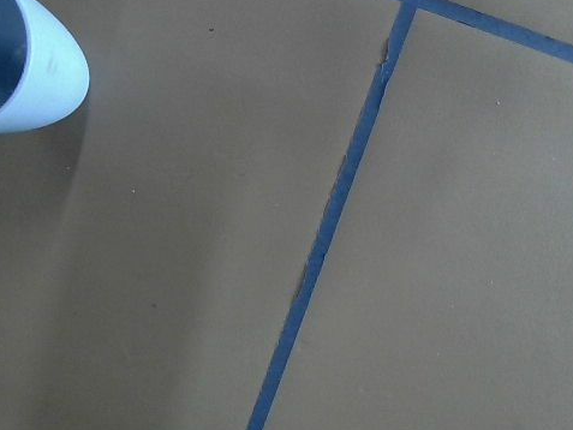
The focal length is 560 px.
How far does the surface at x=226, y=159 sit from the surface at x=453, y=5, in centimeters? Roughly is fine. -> 17 centimeters
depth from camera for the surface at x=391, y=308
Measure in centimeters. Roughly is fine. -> 35 centimeters
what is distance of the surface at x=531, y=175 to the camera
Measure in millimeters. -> 346 millimeters
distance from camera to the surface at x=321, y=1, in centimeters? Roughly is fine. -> 33 centimeters
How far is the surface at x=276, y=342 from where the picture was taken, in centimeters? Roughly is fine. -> 36 centimeters
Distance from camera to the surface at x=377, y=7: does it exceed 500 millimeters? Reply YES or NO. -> NO
